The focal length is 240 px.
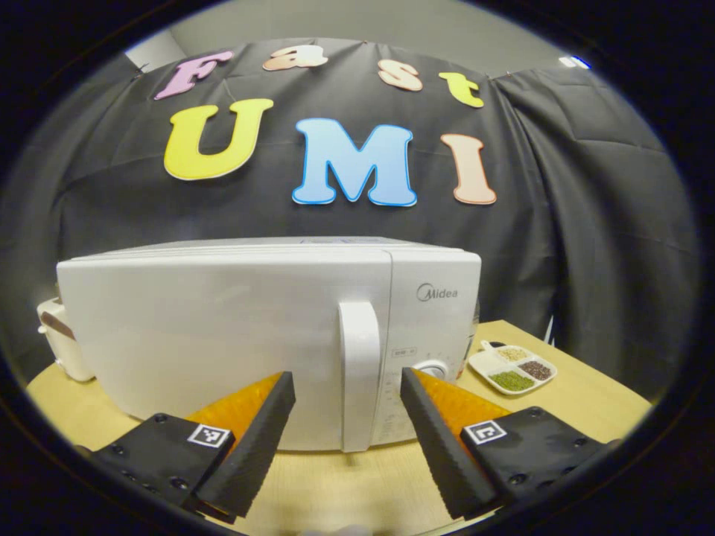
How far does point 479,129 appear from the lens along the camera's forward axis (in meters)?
0.705

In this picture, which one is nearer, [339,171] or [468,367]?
[468,367]

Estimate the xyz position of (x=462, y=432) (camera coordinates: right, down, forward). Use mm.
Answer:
(44, 75, 67)

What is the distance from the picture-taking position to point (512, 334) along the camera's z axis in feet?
1.623

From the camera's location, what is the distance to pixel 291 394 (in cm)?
12.9

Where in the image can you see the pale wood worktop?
(345, 487)

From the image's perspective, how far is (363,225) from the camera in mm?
615

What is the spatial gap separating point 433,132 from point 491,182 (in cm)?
28.0

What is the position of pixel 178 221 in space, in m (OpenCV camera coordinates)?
(-0.456, -0.139, 0.474)

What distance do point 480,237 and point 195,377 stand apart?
2.548 ft

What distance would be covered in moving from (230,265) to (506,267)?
0.809 meters

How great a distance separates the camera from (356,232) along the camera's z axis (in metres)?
0.610

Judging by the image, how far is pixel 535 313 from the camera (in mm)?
730

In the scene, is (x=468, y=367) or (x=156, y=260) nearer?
(x=156, y=260)

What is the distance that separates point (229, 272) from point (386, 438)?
248mm

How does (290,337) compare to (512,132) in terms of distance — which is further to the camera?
(512,132)

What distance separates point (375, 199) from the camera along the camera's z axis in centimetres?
61.9

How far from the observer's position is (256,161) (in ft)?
1.752
